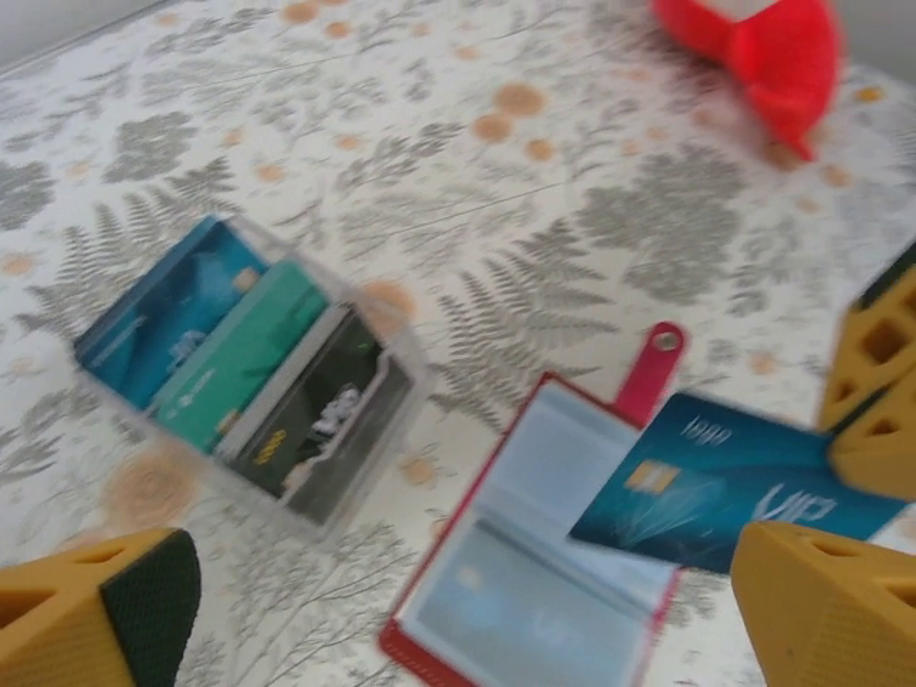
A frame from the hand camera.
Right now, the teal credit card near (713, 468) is 7.9 centimeters from the gripper tips.
